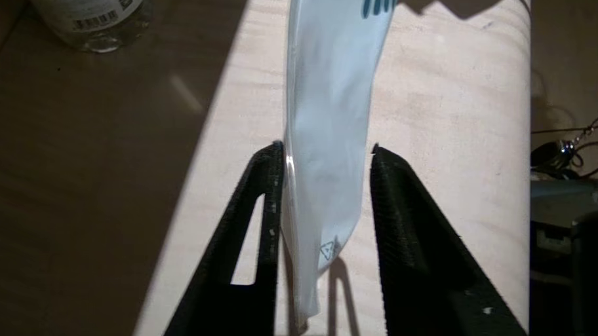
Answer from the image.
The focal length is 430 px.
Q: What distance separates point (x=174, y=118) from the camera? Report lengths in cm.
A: 25.9
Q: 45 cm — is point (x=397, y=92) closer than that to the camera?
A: Yes.
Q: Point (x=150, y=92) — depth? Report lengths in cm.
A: 26.5
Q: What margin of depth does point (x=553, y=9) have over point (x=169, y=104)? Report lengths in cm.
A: 101.6
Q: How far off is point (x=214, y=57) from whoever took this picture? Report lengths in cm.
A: 27.7
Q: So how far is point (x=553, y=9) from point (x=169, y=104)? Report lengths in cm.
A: 138.6
